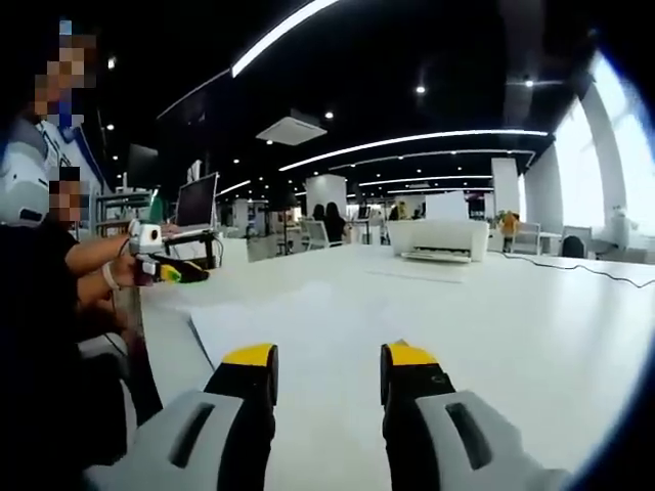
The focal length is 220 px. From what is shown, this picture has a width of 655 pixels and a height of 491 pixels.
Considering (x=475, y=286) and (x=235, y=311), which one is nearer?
(x=235, y=311)

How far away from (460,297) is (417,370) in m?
0.374

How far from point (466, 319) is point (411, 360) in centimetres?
26.8

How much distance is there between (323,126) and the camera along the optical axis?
3.398 metres

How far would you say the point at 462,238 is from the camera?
704 mm

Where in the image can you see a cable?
(581, 266)

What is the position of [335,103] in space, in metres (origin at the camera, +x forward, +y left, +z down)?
(2.957, -0.112, -2.372)

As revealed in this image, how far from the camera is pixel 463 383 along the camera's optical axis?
0.145m

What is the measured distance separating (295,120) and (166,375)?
3.476m

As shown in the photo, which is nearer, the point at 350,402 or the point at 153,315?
the point at 350,402

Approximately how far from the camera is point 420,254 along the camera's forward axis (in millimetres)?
782

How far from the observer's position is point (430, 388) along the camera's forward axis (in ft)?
0.201

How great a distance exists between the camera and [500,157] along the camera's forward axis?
156.22 inches

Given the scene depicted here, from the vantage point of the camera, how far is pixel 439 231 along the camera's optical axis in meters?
0.750

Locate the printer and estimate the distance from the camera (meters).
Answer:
(438, 238), 0.772 meters

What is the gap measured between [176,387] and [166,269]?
0.292m

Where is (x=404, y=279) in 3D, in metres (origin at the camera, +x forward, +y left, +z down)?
(0.522, -0.195, 0.080)

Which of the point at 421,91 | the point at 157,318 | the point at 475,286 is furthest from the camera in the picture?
the point at 421,91

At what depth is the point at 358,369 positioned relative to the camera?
0.197 m
